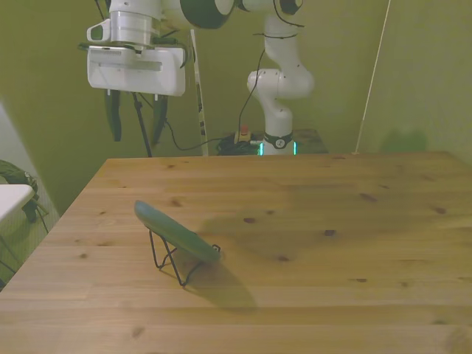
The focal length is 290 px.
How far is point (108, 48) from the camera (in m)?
0.51
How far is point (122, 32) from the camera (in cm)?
47.7
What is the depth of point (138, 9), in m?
0.47
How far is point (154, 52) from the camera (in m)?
0.49
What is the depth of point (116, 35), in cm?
48.1
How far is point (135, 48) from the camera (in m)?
0.50
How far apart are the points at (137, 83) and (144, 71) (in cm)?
2.5
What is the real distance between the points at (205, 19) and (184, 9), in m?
0.04
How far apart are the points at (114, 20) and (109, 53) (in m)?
0.07
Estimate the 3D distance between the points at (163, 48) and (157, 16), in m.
0.06
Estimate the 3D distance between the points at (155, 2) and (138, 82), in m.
0.14
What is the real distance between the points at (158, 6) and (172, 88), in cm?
15.2
